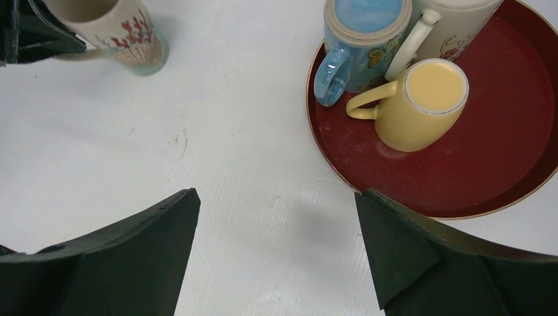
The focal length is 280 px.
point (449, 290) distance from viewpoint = 7 cm
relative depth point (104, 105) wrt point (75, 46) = 11 cm
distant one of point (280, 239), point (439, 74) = point (280, 239)
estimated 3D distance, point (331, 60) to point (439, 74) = 10 cm
